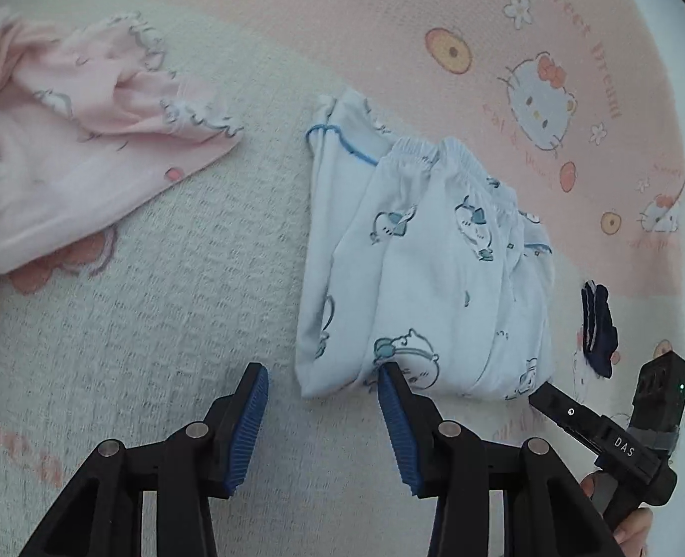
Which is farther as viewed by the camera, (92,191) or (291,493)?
(291,493)

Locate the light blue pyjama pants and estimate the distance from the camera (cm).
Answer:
(428,269), 12.5 cm

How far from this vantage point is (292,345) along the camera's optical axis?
122mm

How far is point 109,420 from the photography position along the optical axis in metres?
0.075

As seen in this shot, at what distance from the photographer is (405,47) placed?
9.88 inches

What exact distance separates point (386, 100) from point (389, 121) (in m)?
0.025

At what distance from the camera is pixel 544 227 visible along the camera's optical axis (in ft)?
1.102

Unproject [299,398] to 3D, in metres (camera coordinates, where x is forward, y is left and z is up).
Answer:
(0.118, 0.017, -0.049)

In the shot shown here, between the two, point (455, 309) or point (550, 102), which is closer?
point (455, 309)

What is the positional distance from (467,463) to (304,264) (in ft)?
0.333

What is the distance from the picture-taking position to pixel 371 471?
12.6 cm

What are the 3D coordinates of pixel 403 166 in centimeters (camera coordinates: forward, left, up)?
(15.2, -3.2, 5.9)

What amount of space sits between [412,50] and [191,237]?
0.991ft

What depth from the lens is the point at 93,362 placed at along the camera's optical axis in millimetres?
78

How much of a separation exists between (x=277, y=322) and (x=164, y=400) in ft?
0.178

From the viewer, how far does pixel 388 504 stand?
4.96 inches

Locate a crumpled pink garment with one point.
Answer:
(52, 149)

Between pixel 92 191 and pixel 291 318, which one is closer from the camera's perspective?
pixel 92 191

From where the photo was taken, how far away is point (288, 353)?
121mm
